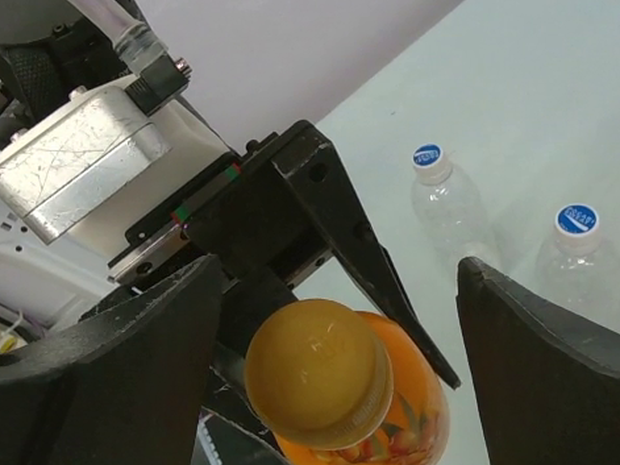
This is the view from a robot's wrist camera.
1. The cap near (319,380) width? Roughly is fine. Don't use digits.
Forty-one millimetres
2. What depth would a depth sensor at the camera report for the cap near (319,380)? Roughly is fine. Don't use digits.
One hundred thirty-eight millimetres
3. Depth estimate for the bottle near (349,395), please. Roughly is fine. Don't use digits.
One hundred thirty-five millimetres
